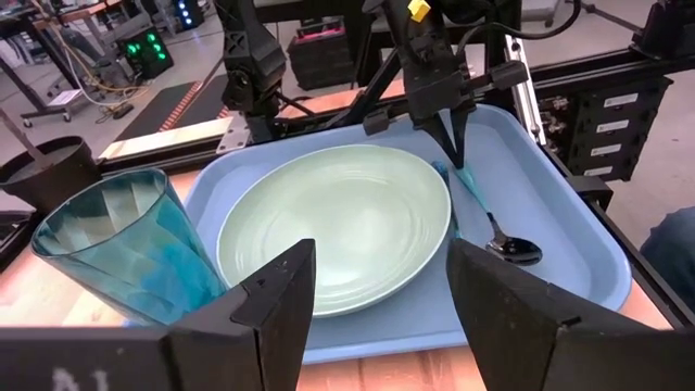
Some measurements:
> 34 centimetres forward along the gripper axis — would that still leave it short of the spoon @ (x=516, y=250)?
No
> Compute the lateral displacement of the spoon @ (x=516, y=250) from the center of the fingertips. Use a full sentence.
The lateral move that lines the hand up with the spoon @ (x=516, y=250) is 14.0 centimetres right.
